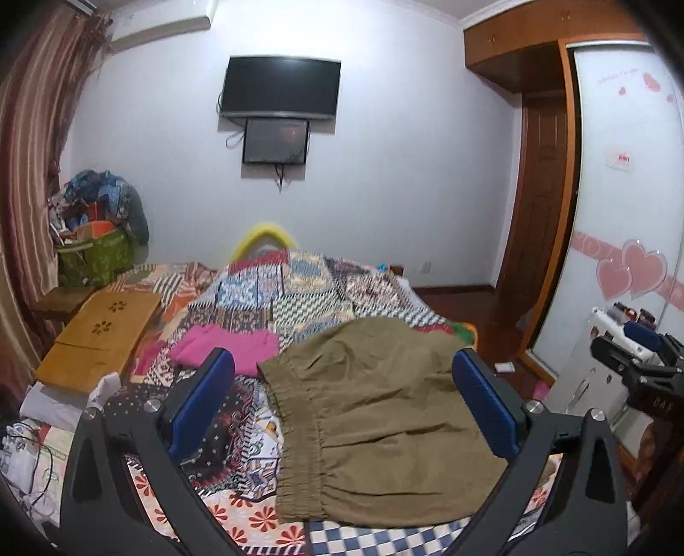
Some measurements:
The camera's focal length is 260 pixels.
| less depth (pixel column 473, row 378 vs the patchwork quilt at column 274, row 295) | pixel column 473, row 378 |
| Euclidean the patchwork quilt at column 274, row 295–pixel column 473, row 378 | 73.9 centimetres |
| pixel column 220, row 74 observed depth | 114.0 centimetres |
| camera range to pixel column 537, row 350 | 117.9 centimetres |
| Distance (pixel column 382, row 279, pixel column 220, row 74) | 157.2 centimetres |
